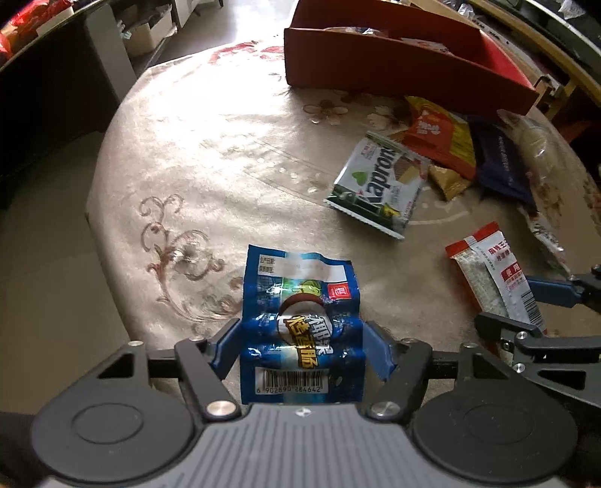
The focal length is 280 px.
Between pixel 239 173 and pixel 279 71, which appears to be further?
pixel 279 71

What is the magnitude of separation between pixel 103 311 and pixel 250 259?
0.434m

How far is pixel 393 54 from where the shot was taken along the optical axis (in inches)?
7.42

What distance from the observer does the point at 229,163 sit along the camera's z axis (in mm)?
199

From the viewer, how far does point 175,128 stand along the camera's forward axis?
214 millimetres

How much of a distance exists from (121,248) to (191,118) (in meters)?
0.135

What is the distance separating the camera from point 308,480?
0.039 meters

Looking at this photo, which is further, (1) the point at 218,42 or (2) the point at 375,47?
(1) the point at 218,42

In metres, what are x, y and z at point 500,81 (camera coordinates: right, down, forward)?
(0.196, -0.180, 0.182)

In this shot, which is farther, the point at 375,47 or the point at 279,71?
the point at 279,71

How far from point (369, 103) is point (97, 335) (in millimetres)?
543

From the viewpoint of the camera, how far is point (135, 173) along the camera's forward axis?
197 mm

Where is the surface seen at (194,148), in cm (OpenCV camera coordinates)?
(-9.0, -9.4, 20.5)

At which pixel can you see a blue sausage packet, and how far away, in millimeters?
(301, 323), 136 millimeters

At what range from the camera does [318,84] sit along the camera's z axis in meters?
0.232

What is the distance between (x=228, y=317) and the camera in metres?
0.157

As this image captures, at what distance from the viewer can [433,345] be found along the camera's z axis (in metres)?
0.155

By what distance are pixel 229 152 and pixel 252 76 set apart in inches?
4.63
